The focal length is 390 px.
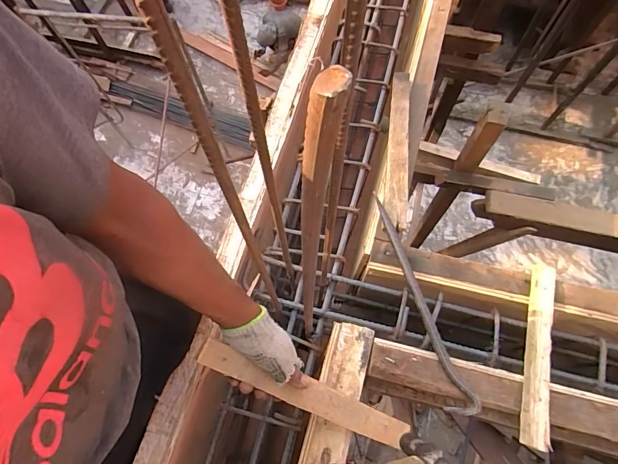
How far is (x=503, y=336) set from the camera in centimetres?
78.9

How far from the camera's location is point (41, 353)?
8.83 inches

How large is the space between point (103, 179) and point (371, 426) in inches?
19.59

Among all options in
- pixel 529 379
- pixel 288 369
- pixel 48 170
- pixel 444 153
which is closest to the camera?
pixel 48 170

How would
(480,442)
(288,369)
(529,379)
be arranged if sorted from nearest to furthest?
(288,369), (529,379), (480,442)

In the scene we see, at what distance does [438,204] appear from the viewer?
143.0 cm

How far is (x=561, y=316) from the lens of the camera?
650mm

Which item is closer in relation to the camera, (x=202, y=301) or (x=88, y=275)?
(x=88, y=275)

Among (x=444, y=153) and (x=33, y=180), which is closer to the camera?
(x=33, y=180)

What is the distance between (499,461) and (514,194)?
1354 millimetres

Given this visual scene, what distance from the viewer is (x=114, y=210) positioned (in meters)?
0.359

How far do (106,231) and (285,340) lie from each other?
0.276 meters

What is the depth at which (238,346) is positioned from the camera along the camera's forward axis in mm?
514

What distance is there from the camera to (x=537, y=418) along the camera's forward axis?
552mm

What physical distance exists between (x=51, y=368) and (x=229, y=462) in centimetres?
75.0

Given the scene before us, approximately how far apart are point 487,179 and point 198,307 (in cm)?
96.1

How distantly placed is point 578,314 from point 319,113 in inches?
27.75

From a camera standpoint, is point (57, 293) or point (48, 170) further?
point (48, 170)

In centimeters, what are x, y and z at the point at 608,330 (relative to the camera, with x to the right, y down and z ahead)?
(51.4, 16.8, 66.2)

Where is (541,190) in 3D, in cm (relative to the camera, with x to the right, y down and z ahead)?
(66.8, -11.9, 111.0)

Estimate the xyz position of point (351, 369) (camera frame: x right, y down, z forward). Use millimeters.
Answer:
(67, 218, 613)

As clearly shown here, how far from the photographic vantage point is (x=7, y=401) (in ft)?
0.678

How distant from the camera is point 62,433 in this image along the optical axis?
0.891 feet
